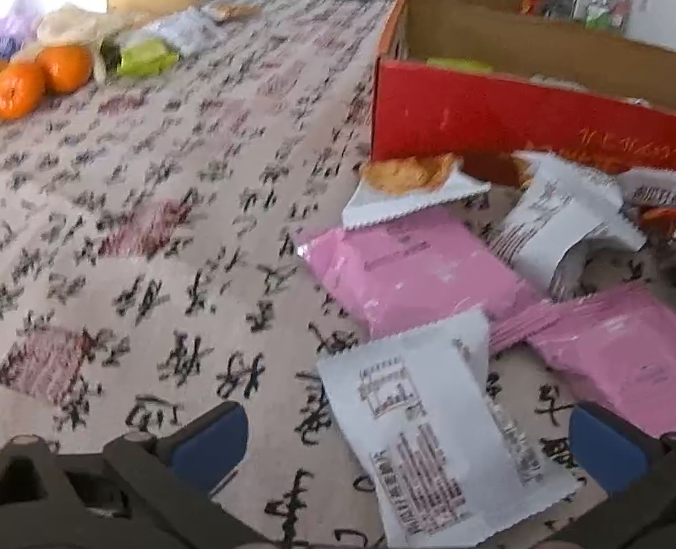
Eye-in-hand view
Tell me if point 389,471 is nearer to the camera than 0.074 meters.
[A] No
[B] Yes
A
Tell me if the oranges at 32,79 is nearer to the camera than 0.52 meters.
[A] Yes
[B] No
A
Tell me if the white packet at 441,426 is nearer to the camera than 0.1 meters.
[A] Yes
[B] No
B
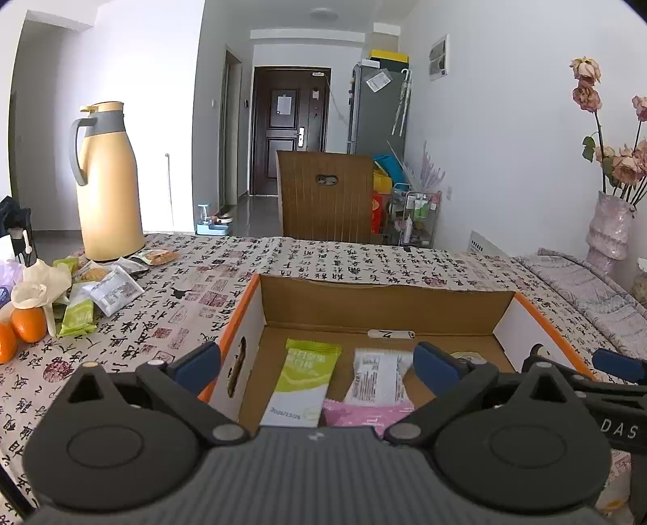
Tell me if the cardboard box at 388,299 is nearer to the camera than 0.5 meters.
[A] Yes
[B] No
A
Tell me if the green packet at 303,383 is nearer to the camera than 0.47 meters.
[A] Yes
[B] No
A
Tell me if the thermos at 106,181 is nearer to the camera than 0.9 meters.
[A] Yes
[B] No
A
